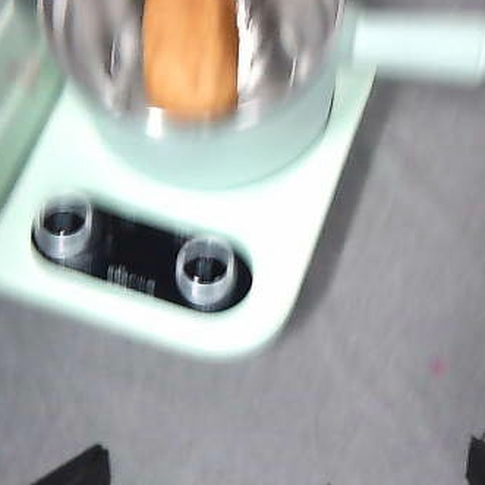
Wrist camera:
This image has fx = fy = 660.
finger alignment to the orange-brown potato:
Left 4.9 centimeters / up 7.7 centimeters.
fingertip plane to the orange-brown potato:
25.8 centimeters.
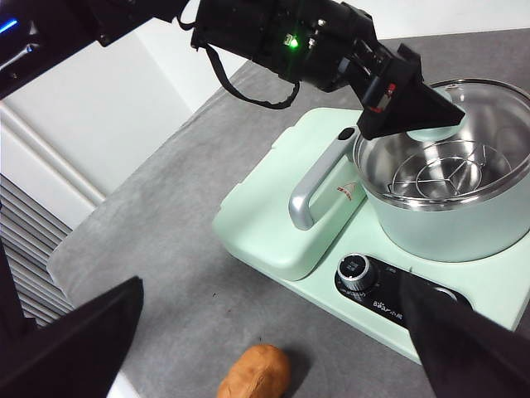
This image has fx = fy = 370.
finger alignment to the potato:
Left 1.7 centimeters / down 22.6 centimeters.
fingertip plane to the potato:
18.3 centimeters.
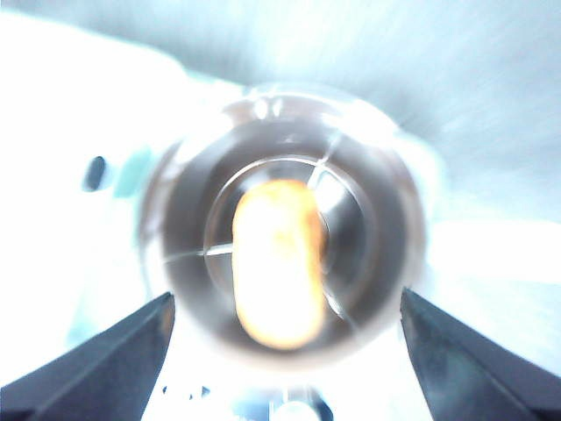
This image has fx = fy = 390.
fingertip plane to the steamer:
11.1 centimeters.
